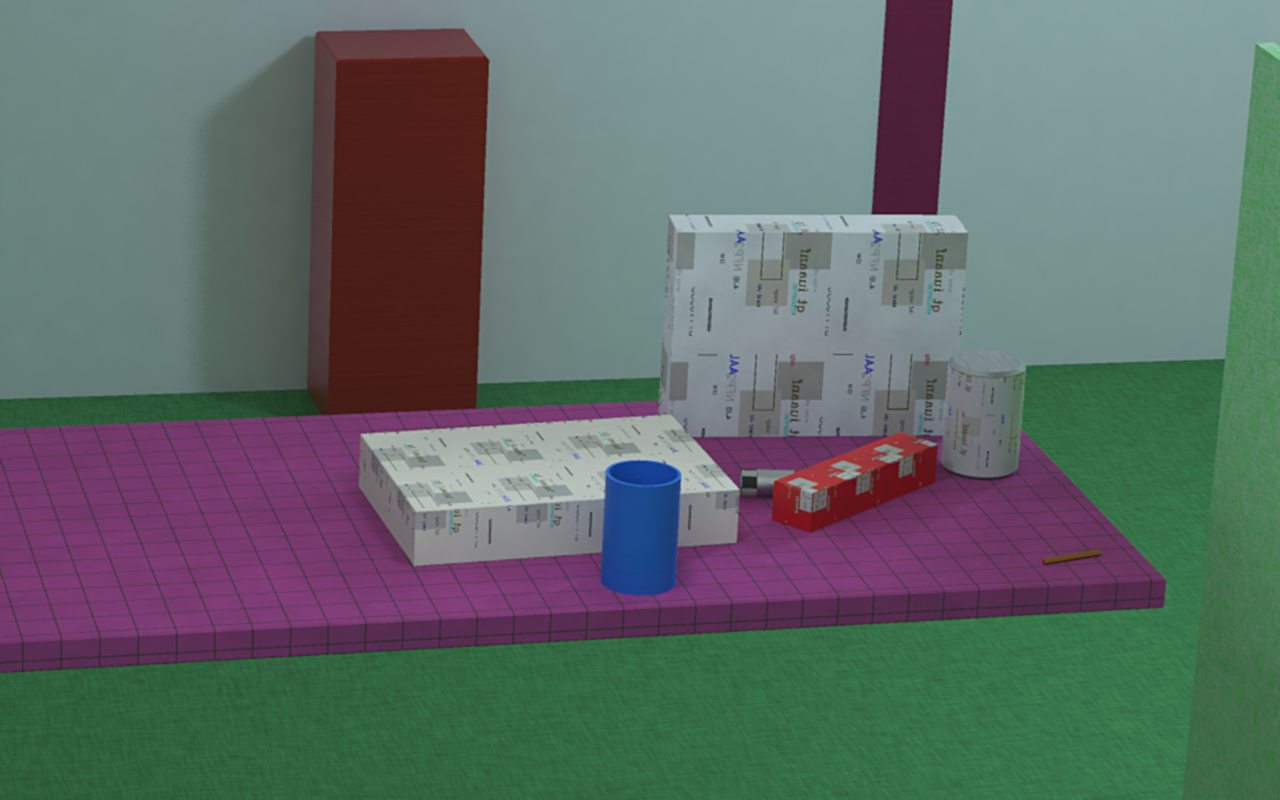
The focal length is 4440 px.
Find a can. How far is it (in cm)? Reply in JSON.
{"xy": [983, 414], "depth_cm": 422.2}
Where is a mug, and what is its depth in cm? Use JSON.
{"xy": [640, 527], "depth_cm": 391.0}
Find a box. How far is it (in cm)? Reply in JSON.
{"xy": [854, 482], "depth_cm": 413.0}
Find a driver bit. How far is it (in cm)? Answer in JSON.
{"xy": [1071, 557], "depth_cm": 405.8}
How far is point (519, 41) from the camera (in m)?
6.491
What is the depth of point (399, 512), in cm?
401.0
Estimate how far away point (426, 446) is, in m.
4.110
